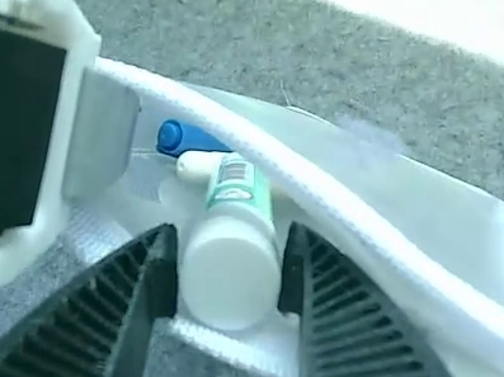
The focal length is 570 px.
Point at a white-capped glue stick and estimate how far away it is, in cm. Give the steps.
Position in the image: (230, 272)
Opposite edges: (188, 240), (275, 244)
Apparent size = sqrt((275 - 188)^2 + (244 - 240)^2) = 87 px
Actual size ≈ 1.9 cm
Depth = focal length * actual size / apparent size = 570 * 1.9 / 87 = 12.4 cm
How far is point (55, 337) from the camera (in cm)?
9.2
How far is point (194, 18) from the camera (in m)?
0.372
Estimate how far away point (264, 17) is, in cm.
35.9
